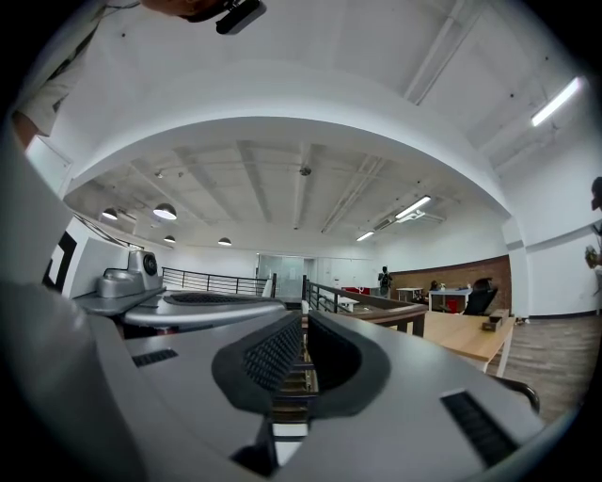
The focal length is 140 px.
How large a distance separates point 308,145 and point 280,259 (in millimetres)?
4946

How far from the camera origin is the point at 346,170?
284.5 centimetres

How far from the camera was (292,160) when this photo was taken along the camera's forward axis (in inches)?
117.39

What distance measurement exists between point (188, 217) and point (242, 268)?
135.24 inches

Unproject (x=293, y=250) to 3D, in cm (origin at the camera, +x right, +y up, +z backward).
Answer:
(-42.7, -44.7, -626.6)

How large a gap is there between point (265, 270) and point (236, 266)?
4.333 ft

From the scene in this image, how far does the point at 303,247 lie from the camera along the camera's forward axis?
6.323m

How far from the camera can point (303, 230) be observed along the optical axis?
647.2 centimetres

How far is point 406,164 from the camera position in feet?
3.417

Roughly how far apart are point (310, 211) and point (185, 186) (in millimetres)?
4342

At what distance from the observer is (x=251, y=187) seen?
3.933 meters

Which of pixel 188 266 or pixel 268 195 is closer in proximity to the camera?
pixel 268 195

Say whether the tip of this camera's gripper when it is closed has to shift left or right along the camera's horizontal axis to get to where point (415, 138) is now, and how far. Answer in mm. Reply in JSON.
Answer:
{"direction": "right", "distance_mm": 1012}

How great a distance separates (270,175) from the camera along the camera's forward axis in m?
3.460

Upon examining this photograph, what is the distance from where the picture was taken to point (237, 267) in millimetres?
5882

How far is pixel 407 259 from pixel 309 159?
4841 mm

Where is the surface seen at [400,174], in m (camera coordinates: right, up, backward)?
(2.242, 1.538, -2.720)

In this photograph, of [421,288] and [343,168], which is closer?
[343,168]

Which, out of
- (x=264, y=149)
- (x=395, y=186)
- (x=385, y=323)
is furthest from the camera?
(x=395, y=186)

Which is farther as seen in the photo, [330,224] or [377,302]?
[330,224]

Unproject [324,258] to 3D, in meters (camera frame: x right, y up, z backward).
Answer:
(0.915, -0.781, -6.203)

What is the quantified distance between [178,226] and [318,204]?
275.40 inches

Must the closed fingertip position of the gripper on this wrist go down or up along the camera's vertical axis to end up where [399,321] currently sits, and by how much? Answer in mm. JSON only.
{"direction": "down", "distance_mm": 355}

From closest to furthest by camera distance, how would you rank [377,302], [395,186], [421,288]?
[377,302], [395,186], [421,288]

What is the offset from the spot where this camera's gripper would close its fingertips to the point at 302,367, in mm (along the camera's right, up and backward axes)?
(2, -496, -383)

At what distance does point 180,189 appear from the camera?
3664 mm

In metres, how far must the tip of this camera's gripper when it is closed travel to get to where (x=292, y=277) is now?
6.438
